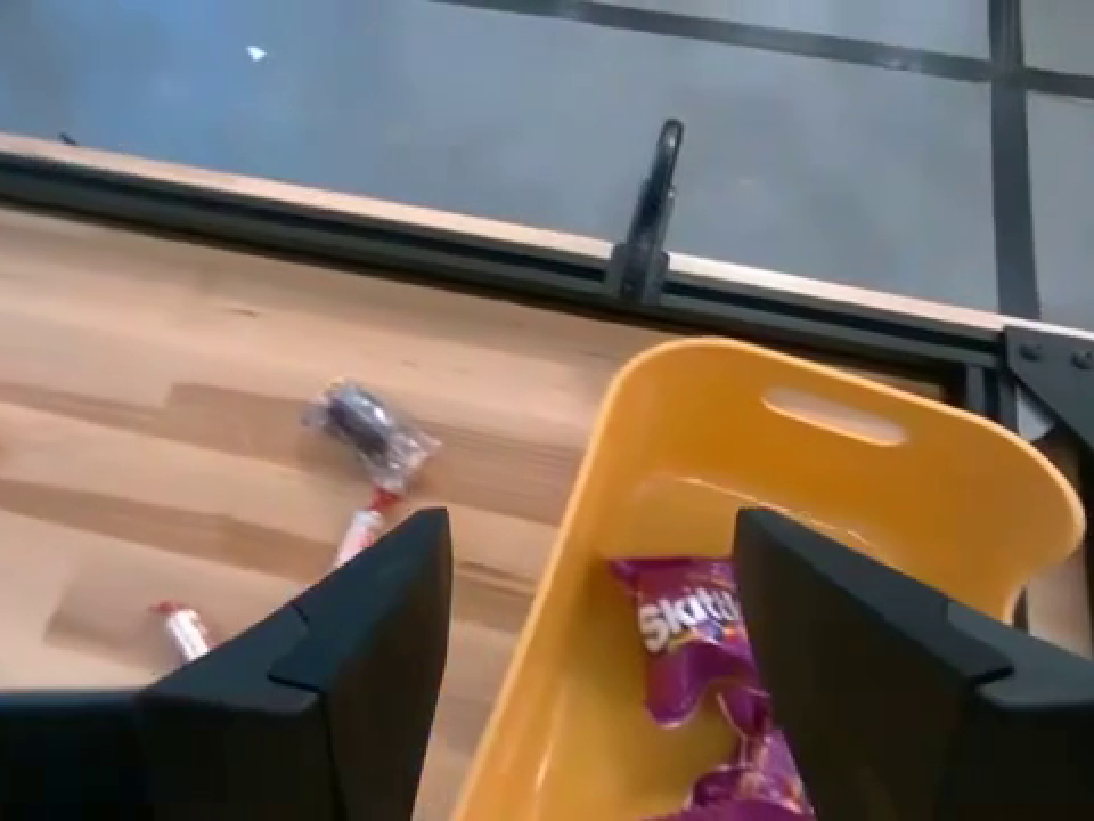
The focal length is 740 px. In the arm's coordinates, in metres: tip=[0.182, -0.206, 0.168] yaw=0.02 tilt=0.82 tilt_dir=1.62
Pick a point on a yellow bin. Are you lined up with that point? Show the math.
Yellow bin: at (817, 489)
Spot straight below the gripper: (579, 679)
Gap right in the image ≈ 0.091 m
Gap up in the image ≈ 0.067 m
Image right, in the arm's axes = (cos(yaw), sin(yaw)) = (cos(0.02), sin(0.02)) = (1.000, 0.020)
Image up, in the arm's axes = (-sin(yaw), cos(yaw)) = (-0.020, 1.000)
Move = gap right * image right + gap up * image up = 0.091 * (1.000, 0.020) + 0.067 * (-0.020, 1.000) = (0.090, 0.069) m
Target = tip + move = (0.182, -0.206) + (0.090, 0.069) = (0.272, -0.137) m
Distance to move = sqrt(0.090^2 + 0.069^2) = 0.113 m
Lined up (within 0.02 m)? 0.113 >= 0.02, so no
